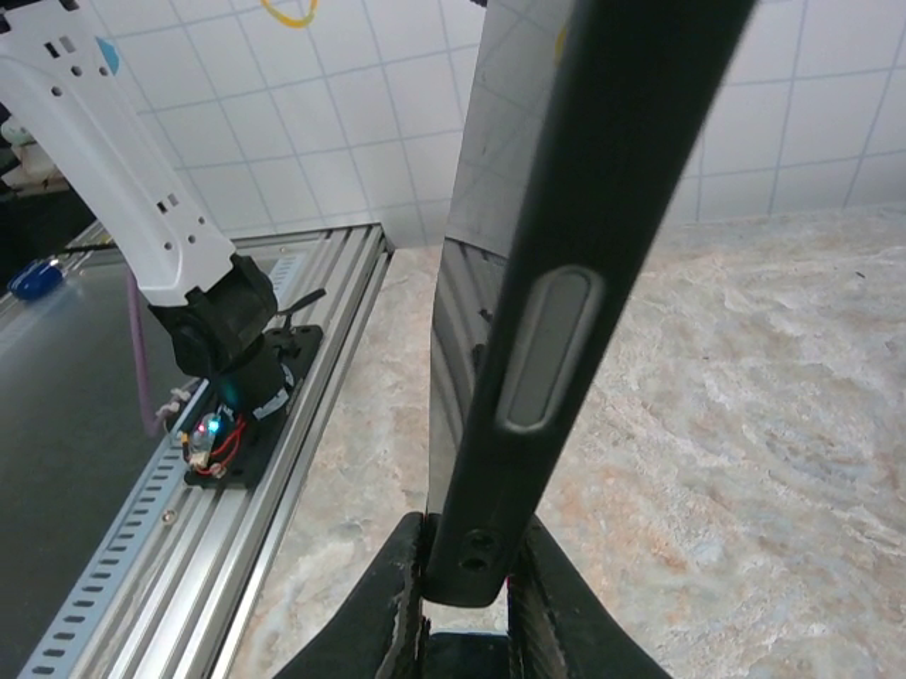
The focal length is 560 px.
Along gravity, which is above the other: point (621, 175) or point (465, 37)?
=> Of point (621, 175) and point (465, 37), point (621, 175) is higher.
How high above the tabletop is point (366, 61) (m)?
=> Point (366, 61) is 0.207 metres above the tabletop.
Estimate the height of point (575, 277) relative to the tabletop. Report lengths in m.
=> Relative to the tabletop, the height of point (575, 277) is 0.331 metres.
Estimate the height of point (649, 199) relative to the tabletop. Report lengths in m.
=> Relative to the tabletop, the height of point (649, 199) is 0.336 metres.
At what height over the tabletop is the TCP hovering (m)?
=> The tool tip's height over the tabletop is 0.271 metres.
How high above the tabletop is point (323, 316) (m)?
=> Relative to the tabletop, the height of point (323, 316) is 0.000 metres.
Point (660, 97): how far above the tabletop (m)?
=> Measured up from the tabletop, point (660, 97) is at 0.343 metres.
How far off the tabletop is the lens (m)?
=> The camera is 0.358 metres above the tabletop.
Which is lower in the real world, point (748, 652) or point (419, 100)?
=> Of point (748, 652) and point (419, 100), point (748, 652) is lower.
